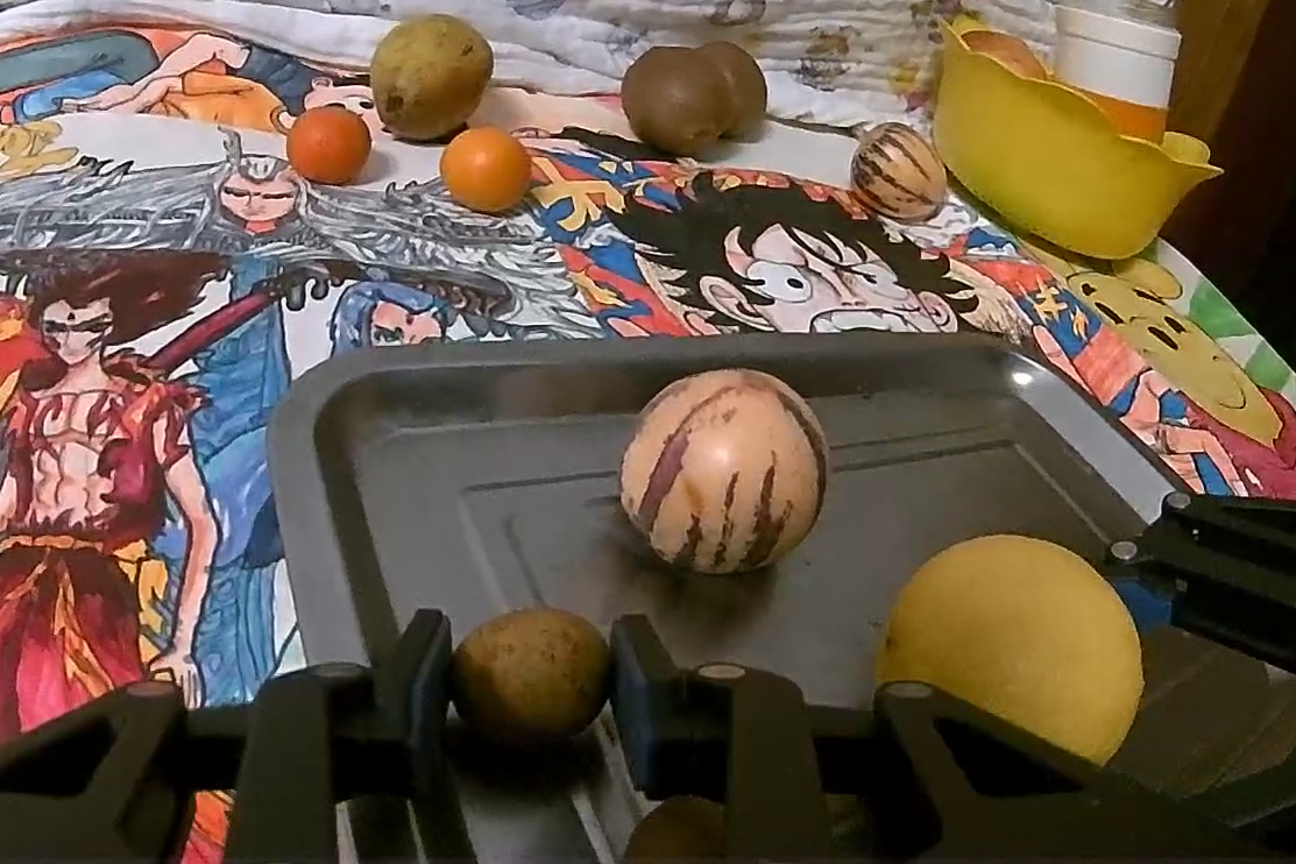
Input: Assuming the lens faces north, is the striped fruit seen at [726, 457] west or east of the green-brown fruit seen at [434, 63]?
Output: East
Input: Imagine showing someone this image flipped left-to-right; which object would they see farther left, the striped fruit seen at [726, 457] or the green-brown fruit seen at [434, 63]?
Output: The striped fruit
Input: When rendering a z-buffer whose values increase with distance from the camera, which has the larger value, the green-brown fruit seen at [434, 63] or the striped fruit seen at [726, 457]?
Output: The green-brown fruit
